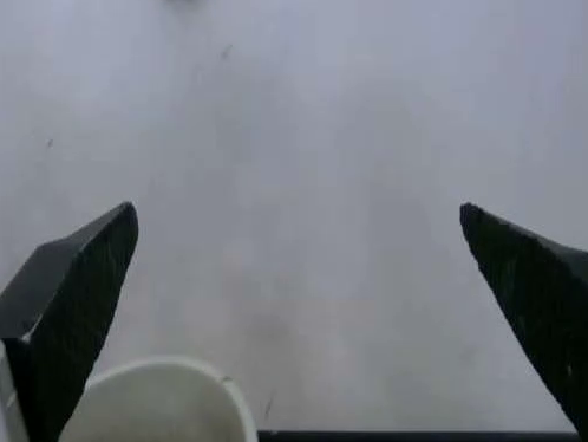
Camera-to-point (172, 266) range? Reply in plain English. The camera is 56.0 centimetres from point (172, 266).
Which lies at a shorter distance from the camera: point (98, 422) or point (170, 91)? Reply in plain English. Going with point (98, 422).
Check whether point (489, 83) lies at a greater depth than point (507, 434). No.
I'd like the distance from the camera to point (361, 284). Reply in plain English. Close to 53.9 centimetres.
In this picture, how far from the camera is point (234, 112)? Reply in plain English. It's about 48.5 centimetres away.
